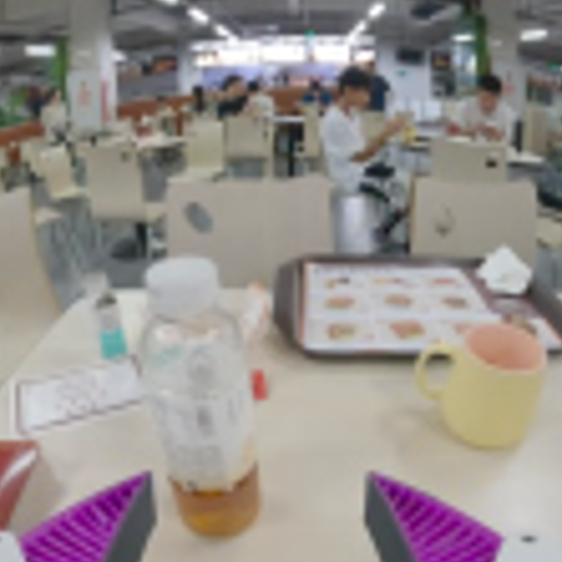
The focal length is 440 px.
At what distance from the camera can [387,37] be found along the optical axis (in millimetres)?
7092

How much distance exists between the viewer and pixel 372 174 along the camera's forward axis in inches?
102.01

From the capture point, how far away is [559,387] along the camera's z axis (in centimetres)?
43.4

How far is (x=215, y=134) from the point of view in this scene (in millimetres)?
3554

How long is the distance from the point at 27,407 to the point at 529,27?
886.2 centimetres

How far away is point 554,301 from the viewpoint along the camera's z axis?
57.0cm

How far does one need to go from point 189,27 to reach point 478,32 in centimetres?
502.7

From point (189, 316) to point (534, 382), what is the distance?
0.295 m

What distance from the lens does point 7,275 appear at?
117.0 centimetres

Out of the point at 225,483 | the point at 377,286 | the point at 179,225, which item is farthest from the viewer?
the point at 179,225

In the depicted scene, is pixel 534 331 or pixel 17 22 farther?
pixel 17 22

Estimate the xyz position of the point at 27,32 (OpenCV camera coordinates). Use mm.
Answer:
(-4665, -4833, 6315)

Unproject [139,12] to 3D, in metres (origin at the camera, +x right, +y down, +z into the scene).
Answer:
(-2.529, -5.031, 6.763)

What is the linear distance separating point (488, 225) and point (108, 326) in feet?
2.607

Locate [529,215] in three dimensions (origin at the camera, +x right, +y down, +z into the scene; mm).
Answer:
(578, -164, 910)

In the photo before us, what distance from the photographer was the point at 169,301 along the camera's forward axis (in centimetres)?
22.7

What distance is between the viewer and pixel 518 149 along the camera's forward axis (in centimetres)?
246.0

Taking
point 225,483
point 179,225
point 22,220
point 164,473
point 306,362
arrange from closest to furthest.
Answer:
point 225,483
point 164,473
point 306,362
point 179,225
point 22,220

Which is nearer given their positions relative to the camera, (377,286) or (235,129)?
(377,286)

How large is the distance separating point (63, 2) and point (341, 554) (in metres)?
8.216

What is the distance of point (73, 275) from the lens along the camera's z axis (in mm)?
3056

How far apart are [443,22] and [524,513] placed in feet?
28.498

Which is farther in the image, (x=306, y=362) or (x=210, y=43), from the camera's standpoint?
(x=210, y=43)
